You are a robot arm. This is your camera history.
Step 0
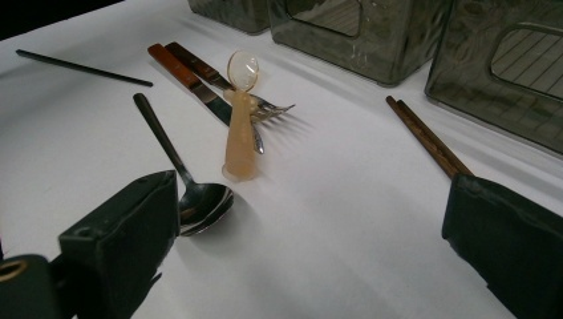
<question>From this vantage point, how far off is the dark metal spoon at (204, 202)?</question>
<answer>6.3 inches.</answer>
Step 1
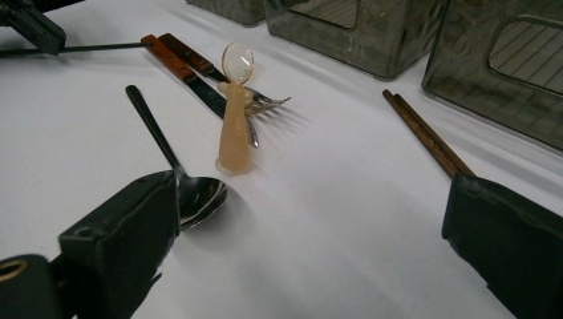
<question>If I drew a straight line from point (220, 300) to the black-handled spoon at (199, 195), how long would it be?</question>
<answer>2.1 inches.</answer>
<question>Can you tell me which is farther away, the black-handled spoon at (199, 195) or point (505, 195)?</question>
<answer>The black-handled spoon at (199, 195).</answer>
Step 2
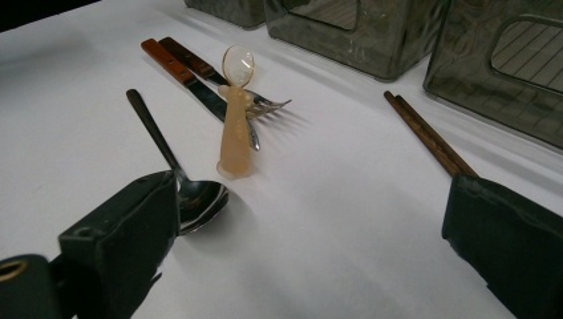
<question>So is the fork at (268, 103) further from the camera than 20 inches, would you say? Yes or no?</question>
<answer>No.</answer>
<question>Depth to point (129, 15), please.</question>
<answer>15.9 inches.</answer>
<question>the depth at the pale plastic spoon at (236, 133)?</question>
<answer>7.1 inches.</answer>
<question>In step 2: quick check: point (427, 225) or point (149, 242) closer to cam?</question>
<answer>Point (149, 242).</answer>
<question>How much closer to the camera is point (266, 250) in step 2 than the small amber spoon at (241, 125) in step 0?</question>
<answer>1.9 inches.</answer>
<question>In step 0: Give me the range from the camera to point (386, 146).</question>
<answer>7.2 inches.</answer>
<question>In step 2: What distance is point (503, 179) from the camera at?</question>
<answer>6.0 inches.</answer>
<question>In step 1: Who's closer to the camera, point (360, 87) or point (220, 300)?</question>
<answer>Point (220, 300).</answer>
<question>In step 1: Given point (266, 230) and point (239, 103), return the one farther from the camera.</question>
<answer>Point (239, 103).</answer>
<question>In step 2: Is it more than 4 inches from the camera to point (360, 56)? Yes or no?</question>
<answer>Yes.</answer>
